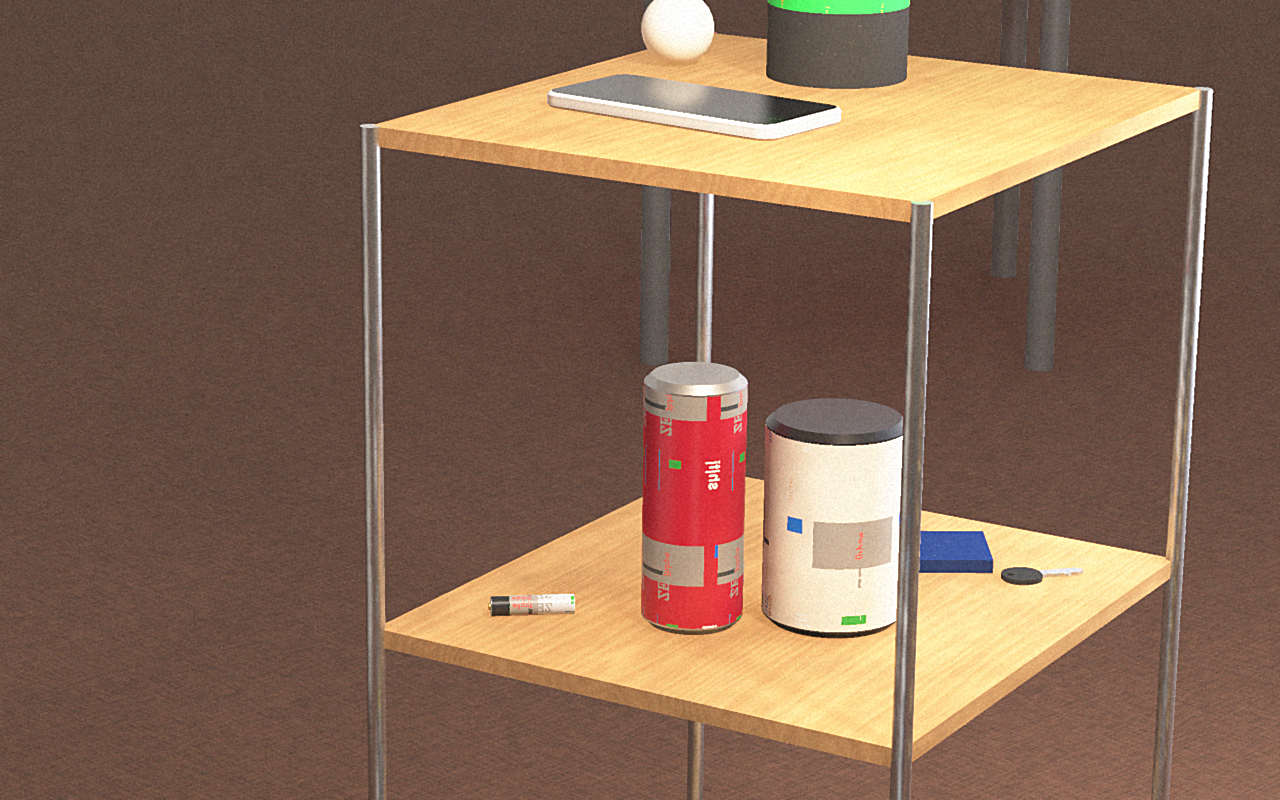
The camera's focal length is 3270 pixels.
> What's the camera depth reading for the tile located at 954,552? Report lengths in m. Just the number.
1.80
> What's the distance from my viewpoint to the phone located at 695,107? Report lengths in m. Just the number.
1.63
> Is the key located at 1034,574 nearer the camera than point 721,230, or is it the reverse?
key located at 1034,574
